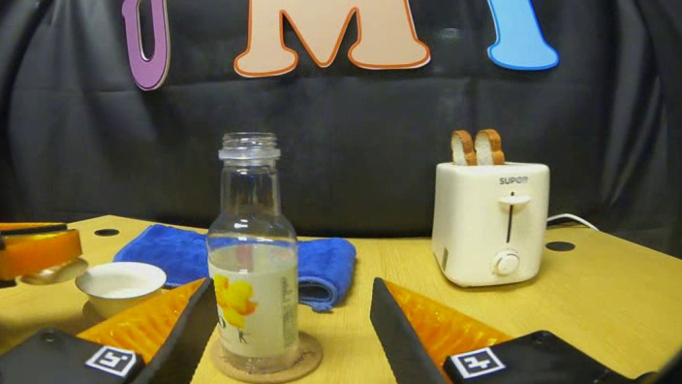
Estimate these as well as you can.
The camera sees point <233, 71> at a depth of 563 mm.
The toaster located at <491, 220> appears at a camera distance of 335 mm.
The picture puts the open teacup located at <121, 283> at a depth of 226 mm.
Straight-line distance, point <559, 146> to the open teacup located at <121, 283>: 744 mm.
